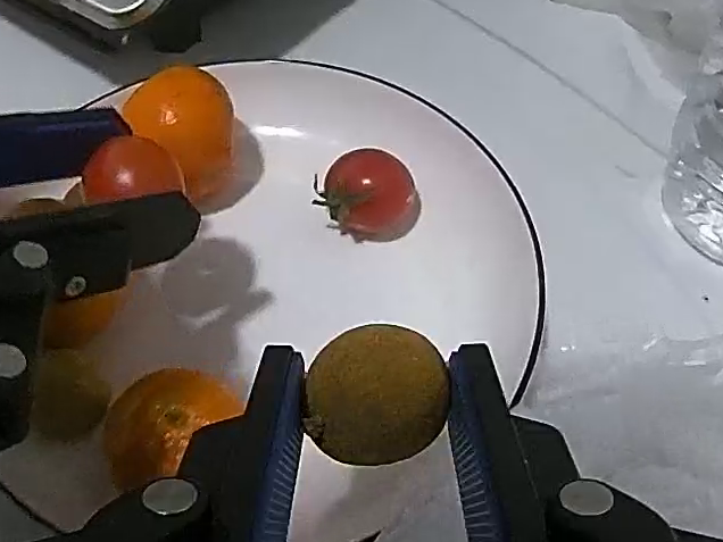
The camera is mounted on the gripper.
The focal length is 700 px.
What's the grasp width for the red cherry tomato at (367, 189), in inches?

I'd say 1.3 in.

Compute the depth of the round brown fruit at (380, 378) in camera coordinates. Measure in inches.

Around 4.4 in.

